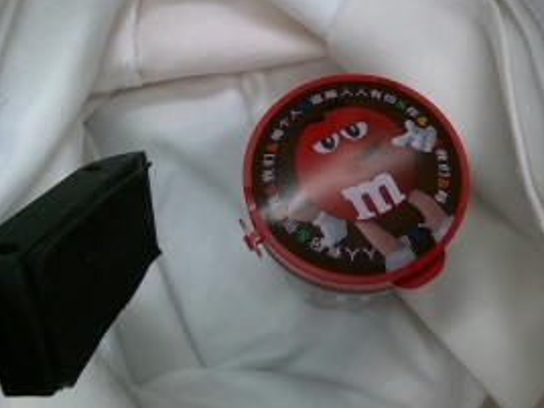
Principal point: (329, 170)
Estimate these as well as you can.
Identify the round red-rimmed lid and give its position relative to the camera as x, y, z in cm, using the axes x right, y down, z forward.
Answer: (0.7, 0.0, 12.2)
